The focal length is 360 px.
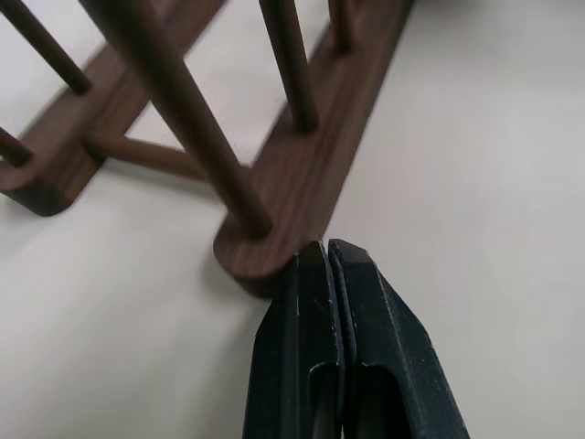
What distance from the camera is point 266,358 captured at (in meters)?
0.062

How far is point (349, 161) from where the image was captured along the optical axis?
0.132 metres

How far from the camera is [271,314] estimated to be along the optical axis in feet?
0.234

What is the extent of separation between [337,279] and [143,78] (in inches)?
2.08

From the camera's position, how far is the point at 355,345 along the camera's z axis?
6.1 centimetres

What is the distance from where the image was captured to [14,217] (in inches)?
6.41

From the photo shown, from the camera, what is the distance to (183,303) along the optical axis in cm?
12.0

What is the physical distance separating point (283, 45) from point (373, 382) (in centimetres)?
8.4

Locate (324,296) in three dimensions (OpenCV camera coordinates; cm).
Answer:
(0.5, 1.4, 7.0)

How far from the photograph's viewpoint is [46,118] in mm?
158

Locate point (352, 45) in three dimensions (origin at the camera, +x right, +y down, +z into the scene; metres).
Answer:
(0.021, -0.067, 0.137)

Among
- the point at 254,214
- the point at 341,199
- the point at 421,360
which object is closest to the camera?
the point at 421,360

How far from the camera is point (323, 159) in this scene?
0.368ft

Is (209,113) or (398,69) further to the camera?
(398,69)

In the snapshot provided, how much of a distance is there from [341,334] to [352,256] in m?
0.021

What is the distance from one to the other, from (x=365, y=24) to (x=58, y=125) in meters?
0.137

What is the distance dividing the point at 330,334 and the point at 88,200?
0.140m

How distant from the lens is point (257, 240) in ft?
0.327

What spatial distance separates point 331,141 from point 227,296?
60mm

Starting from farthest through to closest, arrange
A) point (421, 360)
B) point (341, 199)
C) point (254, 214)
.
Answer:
point (341, 199)
point (254, 214)
point (421, 360)

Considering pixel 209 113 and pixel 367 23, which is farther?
pixel 367 23

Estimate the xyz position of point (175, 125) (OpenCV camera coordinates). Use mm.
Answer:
(-23, -18, 69)
